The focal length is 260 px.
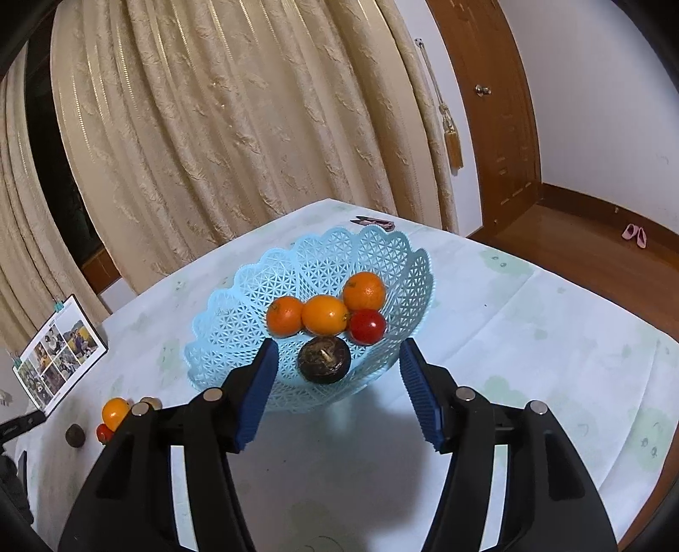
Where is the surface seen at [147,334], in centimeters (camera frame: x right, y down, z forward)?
(-32.4, 9.6, 35.3)

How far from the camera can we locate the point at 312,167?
784mm

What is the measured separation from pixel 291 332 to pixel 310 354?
52 mm

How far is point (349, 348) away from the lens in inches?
7.41

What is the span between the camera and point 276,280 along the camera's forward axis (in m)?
0.287

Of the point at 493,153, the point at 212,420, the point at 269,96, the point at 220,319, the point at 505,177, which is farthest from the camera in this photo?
the point at 505,177

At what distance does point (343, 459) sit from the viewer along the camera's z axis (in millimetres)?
133

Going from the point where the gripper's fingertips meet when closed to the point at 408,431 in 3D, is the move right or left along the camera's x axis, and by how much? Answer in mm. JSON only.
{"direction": "right", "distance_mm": 43}

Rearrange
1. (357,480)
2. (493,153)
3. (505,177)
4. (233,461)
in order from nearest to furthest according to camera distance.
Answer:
(357,480)
(233,461)
(493,153)
(505,177)

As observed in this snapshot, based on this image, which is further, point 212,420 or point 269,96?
point 269,96

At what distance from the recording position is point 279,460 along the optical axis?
143mm

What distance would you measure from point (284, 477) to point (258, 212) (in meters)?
0.726

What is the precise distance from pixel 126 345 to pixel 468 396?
516 mm

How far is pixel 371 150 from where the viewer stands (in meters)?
0.768

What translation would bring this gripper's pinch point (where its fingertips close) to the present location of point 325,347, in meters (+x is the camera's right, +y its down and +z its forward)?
(-0.009, 0.013, 0.053)

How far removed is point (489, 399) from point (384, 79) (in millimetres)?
903

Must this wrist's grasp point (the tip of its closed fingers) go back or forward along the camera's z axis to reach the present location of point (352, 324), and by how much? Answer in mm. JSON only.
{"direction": "forward", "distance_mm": 71}

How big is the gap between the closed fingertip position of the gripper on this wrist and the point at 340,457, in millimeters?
75

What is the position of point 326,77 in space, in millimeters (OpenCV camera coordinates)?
(-34, -632, 640)

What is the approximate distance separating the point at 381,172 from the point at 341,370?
779mm

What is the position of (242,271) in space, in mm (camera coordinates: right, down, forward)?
(-105, -8, 275)

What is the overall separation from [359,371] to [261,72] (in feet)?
2.783

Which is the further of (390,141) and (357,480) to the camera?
(390,141)

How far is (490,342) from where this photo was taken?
16.5 cm

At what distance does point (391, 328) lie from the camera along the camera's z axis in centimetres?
19.7

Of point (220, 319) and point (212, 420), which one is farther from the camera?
point (220, 319)

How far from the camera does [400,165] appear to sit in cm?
83.2
